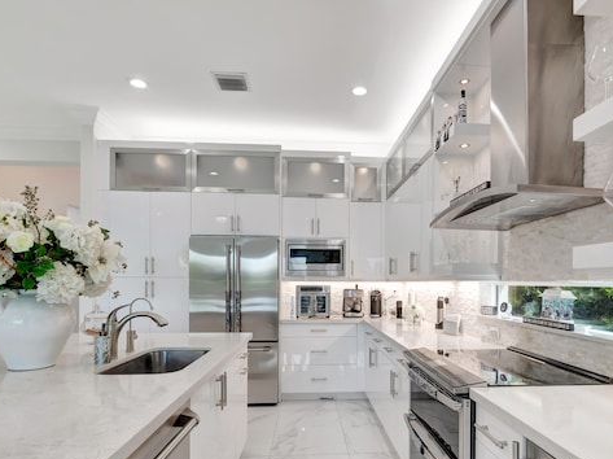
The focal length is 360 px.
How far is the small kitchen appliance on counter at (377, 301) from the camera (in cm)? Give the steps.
Edge pixels: (376, 289), (376, 317)
Actual size ≈ 32.5 cm
Size in pixels = 317 - 289 = 28 px
Distance from the camera = focal length × actual size / size in pixels = 360 × 32.5 / 28 = 417.9 cm
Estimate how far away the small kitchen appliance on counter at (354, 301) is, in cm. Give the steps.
Edge pixels: (356, 285), (355, 317)
Actual size ≈ 38.3 cm
Size in pixels = √((356 - 355)² + (317 - 285)²) = 32 px
Distance from the camera = focal length × actual size / size in pixels = 360 × 38.3 / 32 = 430.9 cm
